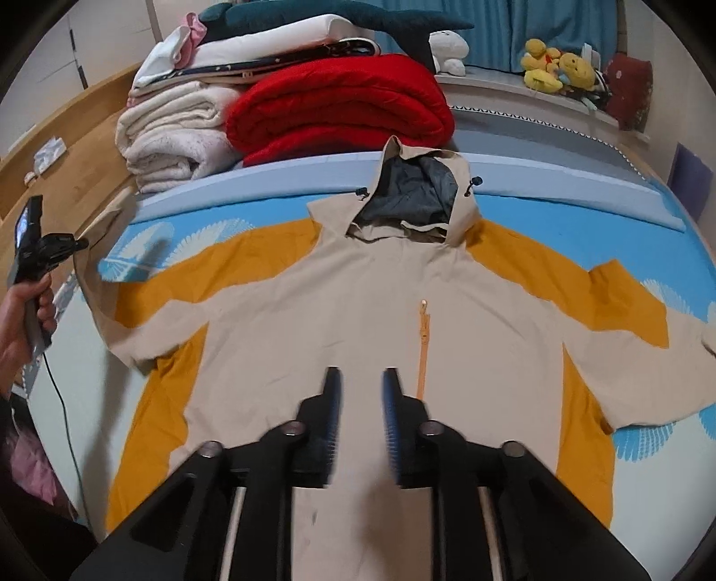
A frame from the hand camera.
**depth of the surface at (506, 360)
(Unit: cm)**
26.3 centimeters.

**Find the distance between the surface at (186, 273) and the camera. (Unit: cm)**
42.0 centimeters.

**In this image, is the surface at (303, 508) over 40 centimeters away from the camera? Reply YES or NO.**
NO.

**Okay, how far behind the surface at (301, 470) does the surface at (564, 301) sit? (Unit: cm)**
23.1 centimeters.

**How far from the camera would you say the surface at (180, 212) is? (Unit: cm)**
61.5 centimeters.

**Estimate depth: the surface at (367, 393). (Unit: cm)**
26.6 centimeters.

**So how far is the surface at (303, 508) from the surface at (367, 393)? (Unit: cm)**
13.4 centimeters.

